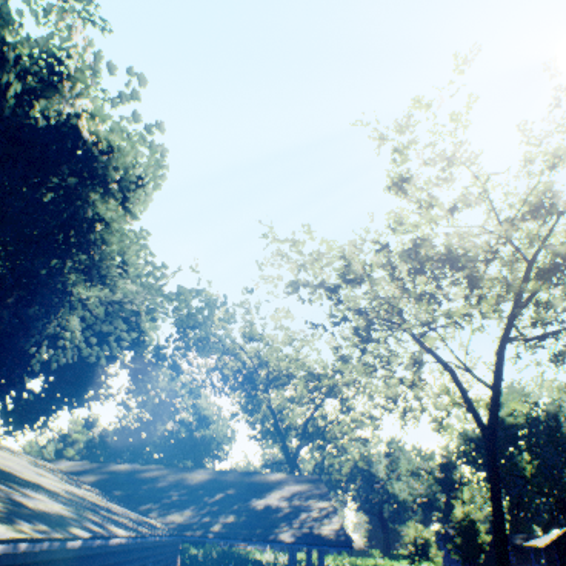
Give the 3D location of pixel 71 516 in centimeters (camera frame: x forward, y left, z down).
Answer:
(557, 262, 288)

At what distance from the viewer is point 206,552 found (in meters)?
23.7

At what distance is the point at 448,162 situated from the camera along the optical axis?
2270cm

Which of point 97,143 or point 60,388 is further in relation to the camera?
point 60,388

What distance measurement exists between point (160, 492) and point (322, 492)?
5310 mm

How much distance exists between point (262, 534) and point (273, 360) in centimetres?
2774

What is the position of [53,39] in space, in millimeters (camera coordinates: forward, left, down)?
(18490, 8768, -9099)

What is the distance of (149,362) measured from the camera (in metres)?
25.5

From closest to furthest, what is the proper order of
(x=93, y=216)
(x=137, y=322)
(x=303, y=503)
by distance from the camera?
(x=303, y=503) < (x=93, y=216) < (x=137, y=322)

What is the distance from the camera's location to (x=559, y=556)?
47952mm

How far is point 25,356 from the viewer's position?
961 inches

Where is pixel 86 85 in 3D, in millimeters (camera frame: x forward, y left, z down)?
(19874, 8059, -7918)

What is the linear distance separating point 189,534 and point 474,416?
767 inches

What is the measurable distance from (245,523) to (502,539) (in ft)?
56.0

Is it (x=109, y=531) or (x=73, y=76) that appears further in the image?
(x=73, y=76)

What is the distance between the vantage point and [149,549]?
46.4 ft

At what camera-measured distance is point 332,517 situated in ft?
45.3

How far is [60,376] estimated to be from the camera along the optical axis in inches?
984

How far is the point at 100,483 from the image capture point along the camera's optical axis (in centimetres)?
1506

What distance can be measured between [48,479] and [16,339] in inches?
699

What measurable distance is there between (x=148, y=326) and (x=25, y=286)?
6.83 metres

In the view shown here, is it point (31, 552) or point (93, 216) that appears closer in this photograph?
point (31, 552)

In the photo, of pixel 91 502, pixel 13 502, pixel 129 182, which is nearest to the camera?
pixel 13 502
